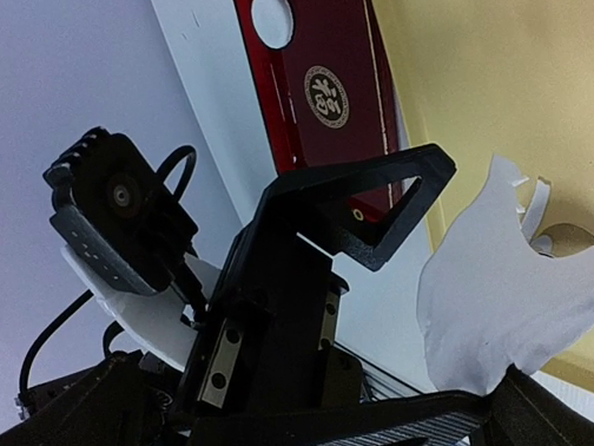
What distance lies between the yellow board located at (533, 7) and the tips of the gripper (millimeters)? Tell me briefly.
roughly 185 millimetres

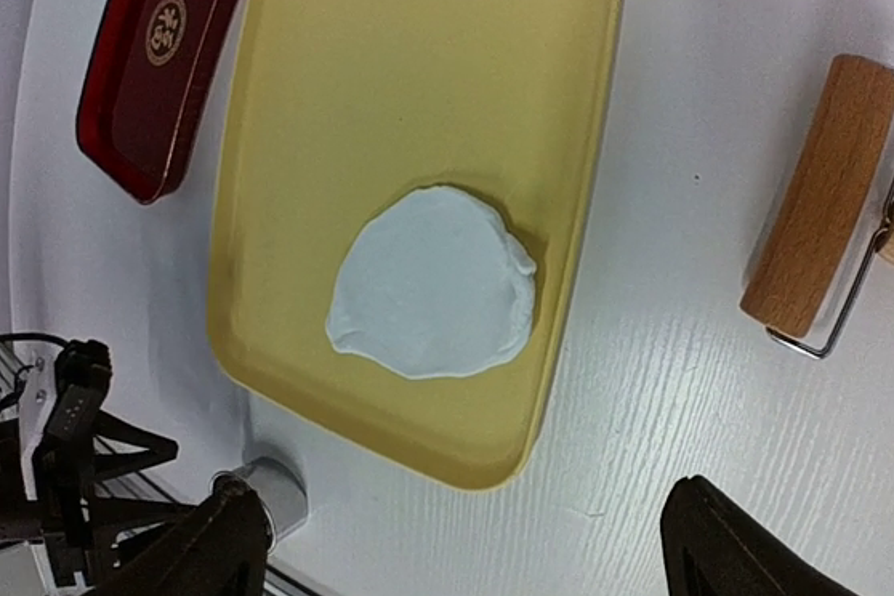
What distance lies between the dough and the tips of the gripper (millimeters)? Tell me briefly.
roughly 166 millimetres

